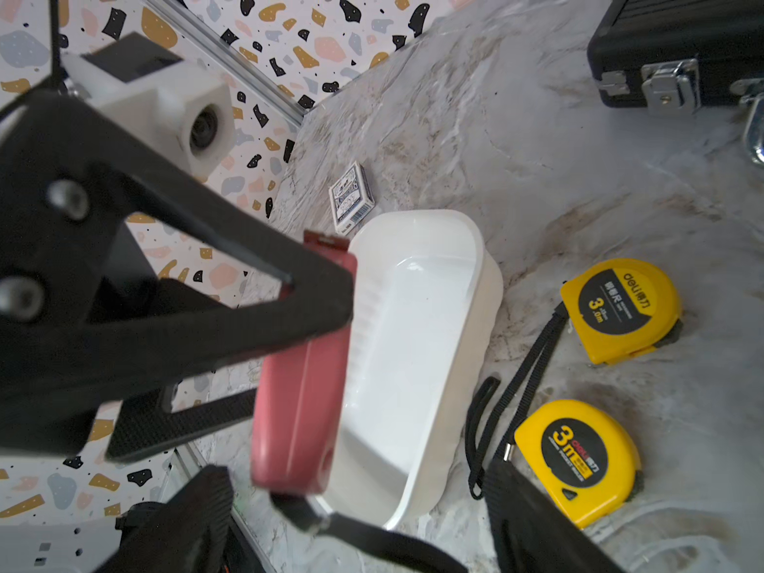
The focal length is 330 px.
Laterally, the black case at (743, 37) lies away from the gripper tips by 7.9 inches right.
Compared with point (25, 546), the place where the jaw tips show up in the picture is higher.
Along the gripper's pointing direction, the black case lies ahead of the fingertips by 5.9 inches.
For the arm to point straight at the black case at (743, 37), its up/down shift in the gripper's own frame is 4.8 inches up.
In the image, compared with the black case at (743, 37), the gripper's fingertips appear lower.
